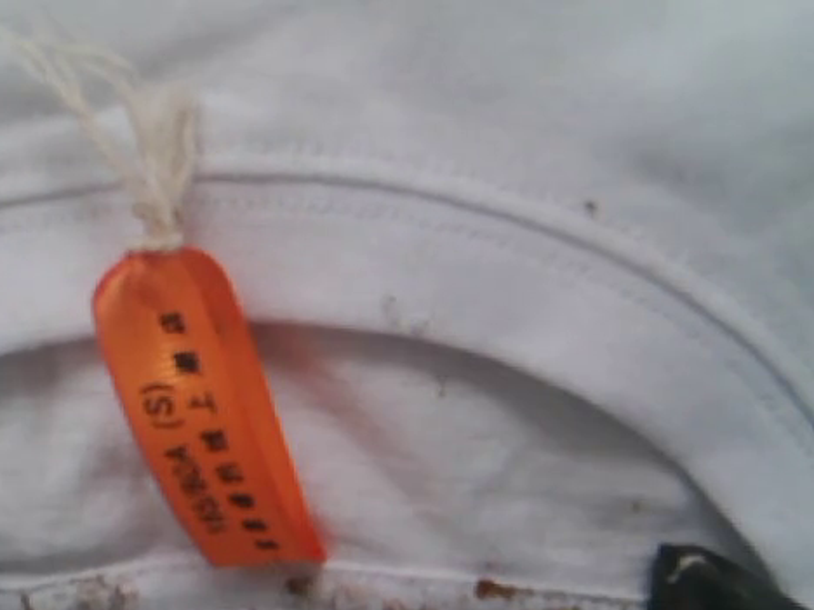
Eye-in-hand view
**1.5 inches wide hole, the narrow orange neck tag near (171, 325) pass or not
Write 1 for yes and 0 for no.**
1

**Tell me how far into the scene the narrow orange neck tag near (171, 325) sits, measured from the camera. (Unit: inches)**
The narrow orange neck tag near (171, 325) sits about 3.5 inches away.

